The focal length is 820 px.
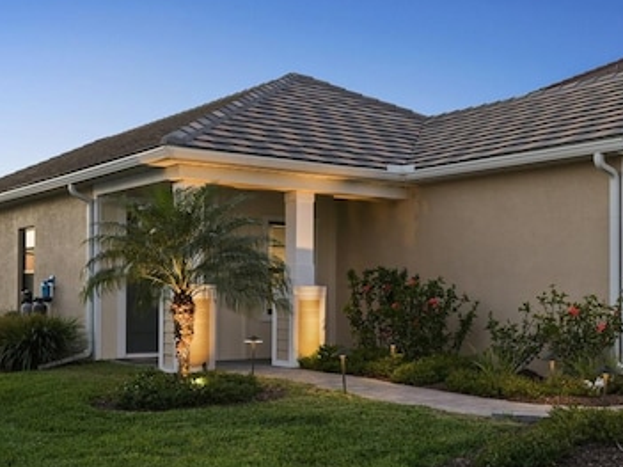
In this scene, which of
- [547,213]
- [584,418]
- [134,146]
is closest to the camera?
[584,418]

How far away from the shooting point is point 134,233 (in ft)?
31.7

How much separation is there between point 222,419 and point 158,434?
2.51 ft

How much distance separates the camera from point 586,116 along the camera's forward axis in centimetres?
1128

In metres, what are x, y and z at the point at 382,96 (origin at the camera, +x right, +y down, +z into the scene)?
(1.58, -3.02, 18.23)

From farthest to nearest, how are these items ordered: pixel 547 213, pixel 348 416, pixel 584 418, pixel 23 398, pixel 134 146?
pixel 134 146 > pixel 547 213 > pixel 23 398 > pixel 348 416 > pixel 584 418

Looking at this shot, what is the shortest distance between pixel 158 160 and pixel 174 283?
2.18 m

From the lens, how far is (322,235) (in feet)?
47.4

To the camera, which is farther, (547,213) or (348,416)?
(547,213)

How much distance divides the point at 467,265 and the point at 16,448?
7393mm

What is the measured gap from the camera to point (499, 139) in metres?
12.2

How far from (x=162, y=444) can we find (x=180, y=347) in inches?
125

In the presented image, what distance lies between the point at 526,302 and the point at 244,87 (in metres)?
9.22

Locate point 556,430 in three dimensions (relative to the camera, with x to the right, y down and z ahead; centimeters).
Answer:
(183, 147, 595)

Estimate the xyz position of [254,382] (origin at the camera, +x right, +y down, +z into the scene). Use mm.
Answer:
(-647, 1710, 9376)

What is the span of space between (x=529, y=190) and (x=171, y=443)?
665cm

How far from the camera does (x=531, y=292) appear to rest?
11144 mm

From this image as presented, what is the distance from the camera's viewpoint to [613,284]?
32.9 ft

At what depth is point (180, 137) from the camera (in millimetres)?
11435

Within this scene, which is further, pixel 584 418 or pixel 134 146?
pixel 134 146

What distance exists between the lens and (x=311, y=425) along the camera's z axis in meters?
7.08

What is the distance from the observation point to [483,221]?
470 inches

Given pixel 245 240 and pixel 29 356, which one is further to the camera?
pixel 29 356
